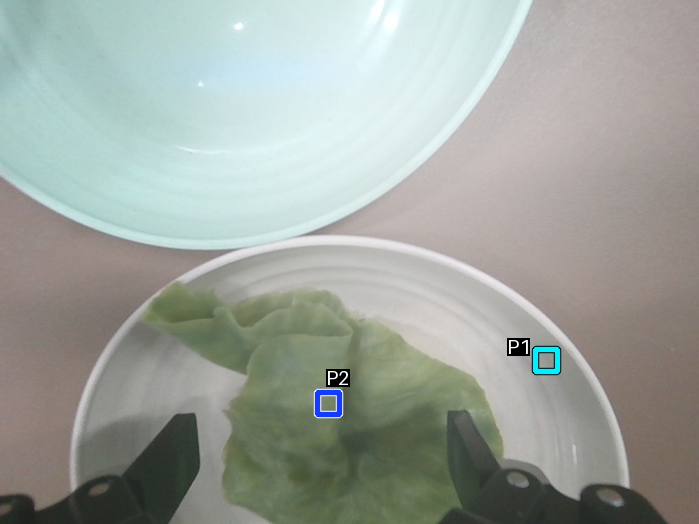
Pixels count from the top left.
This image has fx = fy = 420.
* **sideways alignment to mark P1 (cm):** right by 7.5
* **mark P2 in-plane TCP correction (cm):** right by 0.3 / up by 1.6
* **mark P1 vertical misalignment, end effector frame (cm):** up by 3.0
